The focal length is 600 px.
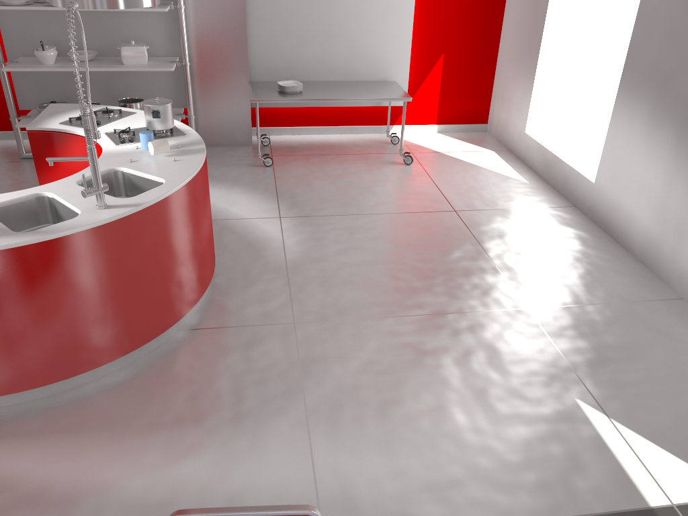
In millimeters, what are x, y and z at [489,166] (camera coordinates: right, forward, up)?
(1494, 6121, 942)

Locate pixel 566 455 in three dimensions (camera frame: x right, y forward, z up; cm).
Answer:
(103, 276, -92)

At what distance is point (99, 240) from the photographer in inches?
110

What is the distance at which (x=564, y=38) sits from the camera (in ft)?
18.9

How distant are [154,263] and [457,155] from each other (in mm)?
4097

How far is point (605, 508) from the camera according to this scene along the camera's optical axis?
251cm

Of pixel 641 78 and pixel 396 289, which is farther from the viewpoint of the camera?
pixel 641 78

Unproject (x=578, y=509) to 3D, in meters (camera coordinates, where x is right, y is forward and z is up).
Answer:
(0.99, 2.51, -1.06)

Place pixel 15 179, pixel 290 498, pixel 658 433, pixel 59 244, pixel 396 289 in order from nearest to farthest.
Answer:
pixel 290 498, pixel 59 244, pixel 658 433, pixel 396 289, pixel 15 179

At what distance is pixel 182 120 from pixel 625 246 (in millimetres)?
4649

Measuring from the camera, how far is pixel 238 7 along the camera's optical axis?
5.77 meters

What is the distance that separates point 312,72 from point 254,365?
3.92 m

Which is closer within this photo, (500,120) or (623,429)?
(623,429)

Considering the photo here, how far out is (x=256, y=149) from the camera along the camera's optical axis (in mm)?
6360

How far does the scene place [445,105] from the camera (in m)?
6.95

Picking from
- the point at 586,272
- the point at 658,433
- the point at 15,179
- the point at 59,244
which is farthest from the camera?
the point at 15,179

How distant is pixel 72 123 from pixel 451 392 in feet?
10.0

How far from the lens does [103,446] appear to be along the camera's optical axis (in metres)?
2.73

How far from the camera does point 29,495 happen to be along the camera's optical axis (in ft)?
8.15

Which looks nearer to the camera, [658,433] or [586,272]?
[658,433]

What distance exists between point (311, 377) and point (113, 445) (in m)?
1.02

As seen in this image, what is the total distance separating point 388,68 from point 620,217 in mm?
2940

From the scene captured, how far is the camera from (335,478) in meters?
2.61
